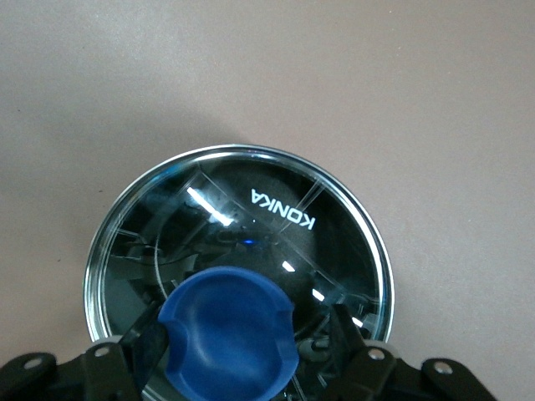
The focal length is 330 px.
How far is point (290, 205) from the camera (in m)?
0.17
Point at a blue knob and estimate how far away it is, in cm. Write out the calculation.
Pixel: (230, 335)
Edges: (170, 342), (292, 327)
Size in the image = sqrt((292 - 170)**2 + (342 - 327)**2) = 123 px
Real size ~ 5.1 cm
Depth = focal length * real size / size in the image = 330 * 5.1 / 123 = 13.7 cm
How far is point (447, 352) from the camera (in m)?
0.27
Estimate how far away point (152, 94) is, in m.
0.25
